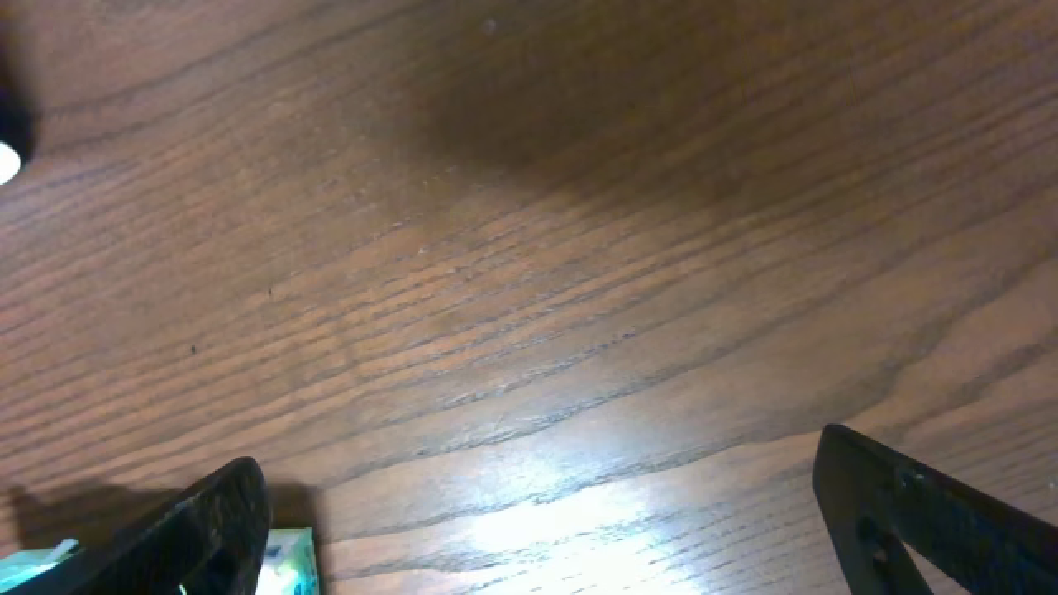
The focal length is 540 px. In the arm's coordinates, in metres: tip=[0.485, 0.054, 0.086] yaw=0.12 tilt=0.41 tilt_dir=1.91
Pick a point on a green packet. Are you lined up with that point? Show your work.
Green packet: at (281, 567)
Going straight down, the gripper lands at: (550, 387)
Error right in the image ≈ -0.090 m
Error up in the image ≈ -0.060 m
Image right, in the arm's axes = (cos(yaw), sin(yaw)) = (cos(0.12), sin(0.12)) = (0.993, 0.120)
Image up, in the arm's axes = (-sin(yaw), cos(yaw)) = (-0.120, 0.993)
Move = error right * image right + error up * image up = -0.090 * (0.993, 0.120) + (-0.060) * (-0.120, 0.993) = (-0.082, -0.070) m
Goal = tip + move = (0.485, 0.054) + (-0.082, -0.070) = (0.403, -0.016) m
Distance to move = sqrt((-0.082)^2 + (-0.070)^2) = 0.108 m
Lined up (within 0.02 m)? 0.108 >= 0.02, so no
